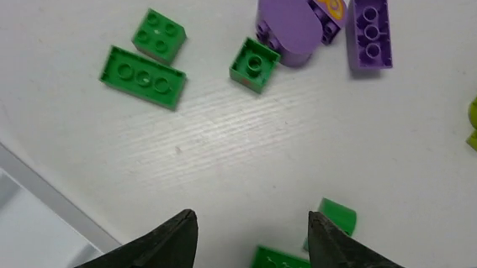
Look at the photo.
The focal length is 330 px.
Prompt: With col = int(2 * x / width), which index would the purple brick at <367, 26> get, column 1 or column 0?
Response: column 1

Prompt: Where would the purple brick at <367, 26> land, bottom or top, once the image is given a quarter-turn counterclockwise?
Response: top

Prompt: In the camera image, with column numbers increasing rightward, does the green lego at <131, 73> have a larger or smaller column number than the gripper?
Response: smaller

